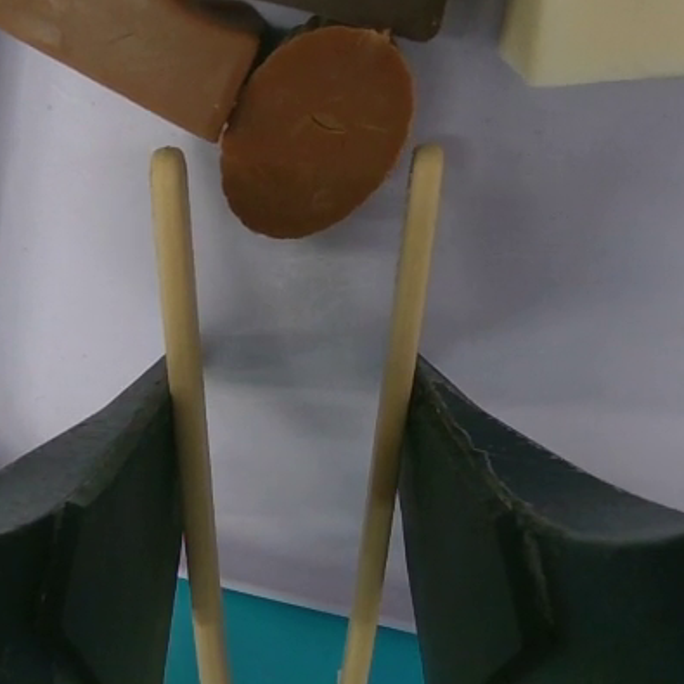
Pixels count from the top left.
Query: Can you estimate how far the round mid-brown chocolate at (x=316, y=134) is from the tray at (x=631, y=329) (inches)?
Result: 3.1 inches.
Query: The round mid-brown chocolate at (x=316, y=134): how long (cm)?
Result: 3.4 centimeters.
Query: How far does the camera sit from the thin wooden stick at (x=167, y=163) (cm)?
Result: 11.0 centimeters.
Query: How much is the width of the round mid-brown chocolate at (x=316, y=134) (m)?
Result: 0.024 meters.
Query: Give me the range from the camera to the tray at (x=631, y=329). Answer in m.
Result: 0.143 meters.
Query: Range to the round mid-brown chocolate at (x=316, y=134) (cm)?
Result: 10.5 centimeters.
